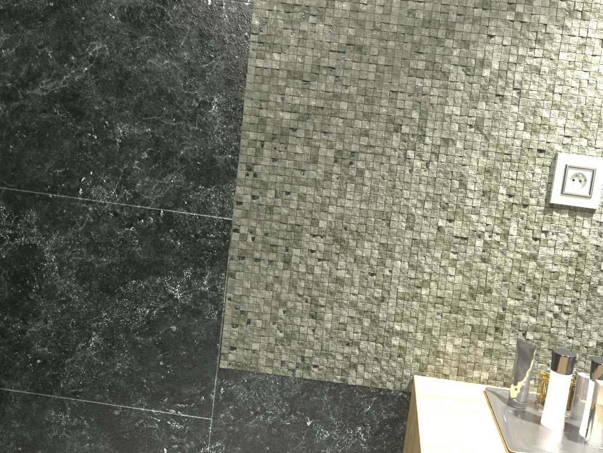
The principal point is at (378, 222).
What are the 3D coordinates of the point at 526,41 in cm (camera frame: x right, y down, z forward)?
(37, -45, 128)

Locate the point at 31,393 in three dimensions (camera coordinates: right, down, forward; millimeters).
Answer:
(-952, 468, 1410)

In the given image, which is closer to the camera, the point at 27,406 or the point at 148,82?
the point at 148,82

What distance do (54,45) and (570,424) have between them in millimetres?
1580

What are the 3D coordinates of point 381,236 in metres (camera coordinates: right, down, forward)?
(0.01, 0.04, 1.34)

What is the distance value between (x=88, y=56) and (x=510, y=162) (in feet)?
3.66

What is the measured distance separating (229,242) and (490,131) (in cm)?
74

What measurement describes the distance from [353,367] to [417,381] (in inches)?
6.8

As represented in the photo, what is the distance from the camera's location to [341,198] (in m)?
1.34

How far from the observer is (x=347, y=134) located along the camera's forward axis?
4.33 ft

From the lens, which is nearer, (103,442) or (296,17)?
(296,17)

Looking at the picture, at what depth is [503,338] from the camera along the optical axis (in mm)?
1350

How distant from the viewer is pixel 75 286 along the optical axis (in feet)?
4.53

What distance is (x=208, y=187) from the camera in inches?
52.9

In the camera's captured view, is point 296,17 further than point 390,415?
No

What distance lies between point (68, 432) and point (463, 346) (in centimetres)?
111

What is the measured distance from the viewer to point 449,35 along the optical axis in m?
1.29

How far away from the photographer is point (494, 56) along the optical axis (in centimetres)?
129

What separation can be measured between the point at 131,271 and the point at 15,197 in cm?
36

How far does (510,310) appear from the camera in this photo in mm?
1344

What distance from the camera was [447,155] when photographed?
1.32 meters
